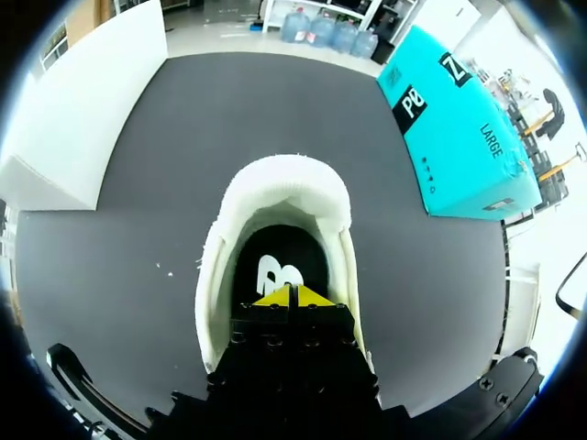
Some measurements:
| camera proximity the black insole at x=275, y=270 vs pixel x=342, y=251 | Pixel x=342, y=251. |
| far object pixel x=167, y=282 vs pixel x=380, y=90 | Pixel x=380, y=90. |
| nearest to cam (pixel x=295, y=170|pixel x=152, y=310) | Pixel x=295, y=170. |
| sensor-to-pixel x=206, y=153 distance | 17.8cm. |
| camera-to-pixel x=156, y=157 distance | 16.5cm. |
